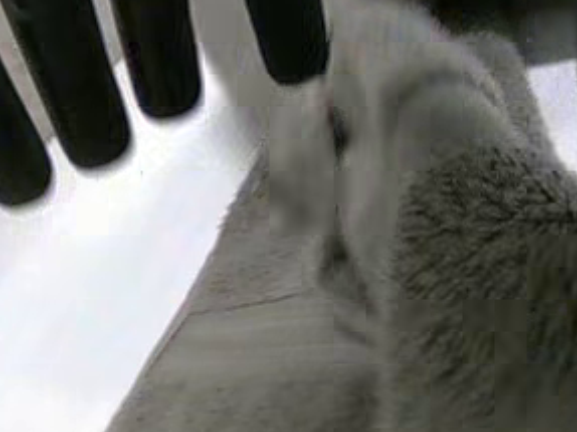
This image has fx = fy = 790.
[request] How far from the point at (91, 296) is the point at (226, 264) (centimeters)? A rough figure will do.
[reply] 11 cm
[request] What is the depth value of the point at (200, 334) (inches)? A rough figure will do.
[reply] 12 in
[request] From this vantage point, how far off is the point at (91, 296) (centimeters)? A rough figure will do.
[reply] 41 cm
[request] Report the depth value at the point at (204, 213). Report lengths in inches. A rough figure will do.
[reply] 15 in
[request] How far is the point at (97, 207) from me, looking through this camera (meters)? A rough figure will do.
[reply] 0.50 m
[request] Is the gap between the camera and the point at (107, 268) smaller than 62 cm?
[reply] yes
